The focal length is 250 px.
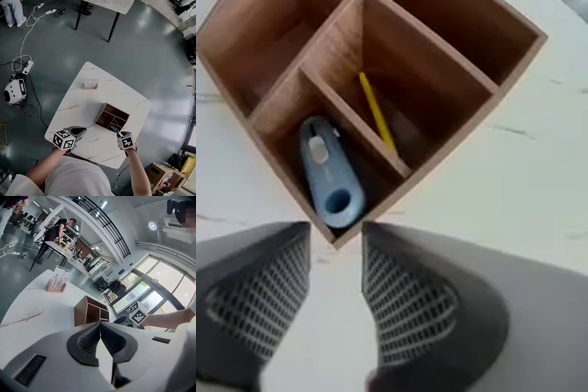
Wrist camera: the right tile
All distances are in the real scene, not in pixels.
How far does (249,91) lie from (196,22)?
141 mm

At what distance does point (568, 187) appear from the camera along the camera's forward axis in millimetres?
240

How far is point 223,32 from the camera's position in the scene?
0.142 meters

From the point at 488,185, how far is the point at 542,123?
90 millimetres

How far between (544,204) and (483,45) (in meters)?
0.161

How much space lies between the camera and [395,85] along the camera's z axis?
18.2 cm

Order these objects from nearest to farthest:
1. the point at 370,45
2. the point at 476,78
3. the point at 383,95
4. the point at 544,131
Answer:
1. the point at 476,78
2. the point at 370,45
3. the point at 383,95
4. the point at 544,131

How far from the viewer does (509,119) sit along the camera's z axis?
234mm

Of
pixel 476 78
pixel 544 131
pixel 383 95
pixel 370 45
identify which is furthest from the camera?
pixel 544 131

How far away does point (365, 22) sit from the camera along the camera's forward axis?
0.132 metres

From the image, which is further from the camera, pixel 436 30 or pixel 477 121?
pixel 436 30

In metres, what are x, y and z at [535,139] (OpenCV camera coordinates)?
(0.143, -0.047, 0.236)

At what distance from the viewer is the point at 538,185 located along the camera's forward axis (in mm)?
236

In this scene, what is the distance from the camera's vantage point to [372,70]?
18.7 centimetres

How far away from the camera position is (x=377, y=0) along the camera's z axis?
0.107 meters

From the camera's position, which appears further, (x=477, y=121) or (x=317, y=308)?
(x=317, y=308)

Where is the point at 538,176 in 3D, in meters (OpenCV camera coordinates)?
(0.141, -0.012, 0.237)

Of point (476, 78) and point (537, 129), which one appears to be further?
point (537, 129)

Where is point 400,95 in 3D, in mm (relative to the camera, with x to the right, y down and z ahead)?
(9, -79, 190)

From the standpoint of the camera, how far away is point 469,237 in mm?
229

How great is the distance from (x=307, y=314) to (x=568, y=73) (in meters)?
0.359

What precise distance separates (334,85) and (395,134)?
70 mm

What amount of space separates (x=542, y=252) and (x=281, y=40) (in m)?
0.332
